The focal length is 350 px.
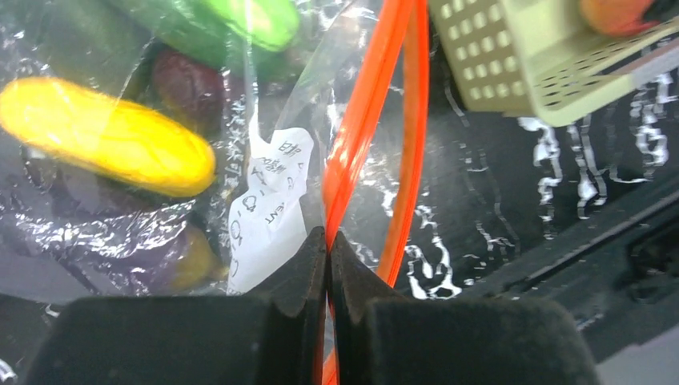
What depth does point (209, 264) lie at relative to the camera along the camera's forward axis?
0.734ft

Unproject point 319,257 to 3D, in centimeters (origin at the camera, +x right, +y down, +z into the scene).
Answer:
(-0.4, 1.9, 10.8)

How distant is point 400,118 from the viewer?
0.263 meters

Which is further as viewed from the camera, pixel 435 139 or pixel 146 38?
pixel 435 139

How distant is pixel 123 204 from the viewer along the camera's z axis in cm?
19.0

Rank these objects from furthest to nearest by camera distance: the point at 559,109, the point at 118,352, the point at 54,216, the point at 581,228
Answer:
1. the point at 581,228
2. the point at 559,109
3. the point at 54,216
4. the point at 118,352

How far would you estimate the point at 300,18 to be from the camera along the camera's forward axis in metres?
0.209

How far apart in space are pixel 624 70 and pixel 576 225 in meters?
0.158

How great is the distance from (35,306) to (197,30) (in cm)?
21.9

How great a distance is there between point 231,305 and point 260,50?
0.659 ft

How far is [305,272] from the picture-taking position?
95 millimetres

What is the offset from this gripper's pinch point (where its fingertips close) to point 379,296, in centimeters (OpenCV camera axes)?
(1.3, 0.5, -7.0)

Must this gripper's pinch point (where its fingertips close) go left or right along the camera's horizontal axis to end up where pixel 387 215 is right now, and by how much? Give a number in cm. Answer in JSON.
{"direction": "right", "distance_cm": 4.6}

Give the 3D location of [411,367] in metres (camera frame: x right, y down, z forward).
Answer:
(0.007, 0.015, 0.030)

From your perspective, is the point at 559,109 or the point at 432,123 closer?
the point at 559,109

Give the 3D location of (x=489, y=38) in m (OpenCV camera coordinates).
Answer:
(0.093, -0.093, 0.203)

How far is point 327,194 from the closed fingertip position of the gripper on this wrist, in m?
0.038

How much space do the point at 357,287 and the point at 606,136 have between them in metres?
0.330

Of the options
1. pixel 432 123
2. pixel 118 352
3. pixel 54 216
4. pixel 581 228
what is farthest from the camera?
pixel 581 228

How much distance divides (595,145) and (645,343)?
0.744ft

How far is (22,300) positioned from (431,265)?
0.304 meters

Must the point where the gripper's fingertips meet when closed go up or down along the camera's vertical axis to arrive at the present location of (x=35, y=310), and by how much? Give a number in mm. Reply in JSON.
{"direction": "down", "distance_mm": 62}

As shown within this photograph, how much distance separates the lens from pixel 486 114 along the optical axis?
276 mm

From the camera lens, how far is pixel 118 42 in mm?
194

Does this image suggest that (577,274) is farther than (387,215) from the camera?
Yes

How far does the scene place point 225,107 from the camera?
0.216 metres

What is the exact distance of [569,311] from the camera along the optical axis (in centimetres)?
33.3
